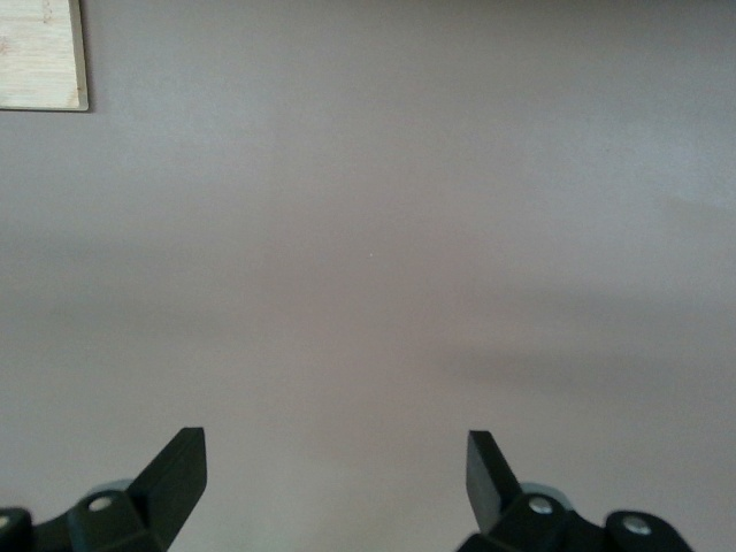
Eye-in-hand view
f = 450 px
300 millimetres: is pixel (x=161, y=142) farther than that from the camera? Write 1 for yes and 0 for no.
1

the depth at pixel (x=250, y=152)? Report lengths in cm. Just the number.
52.5

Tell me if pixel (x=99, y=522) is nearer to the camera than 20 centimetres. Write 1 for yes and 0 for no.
1

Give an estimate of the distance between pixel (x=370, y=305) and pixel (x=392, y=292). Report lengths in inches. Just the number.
1.3

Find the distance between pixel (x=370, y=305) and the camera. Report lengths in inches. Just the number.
22.0

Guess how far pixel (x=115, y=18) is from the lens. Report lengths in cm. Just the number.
50.1

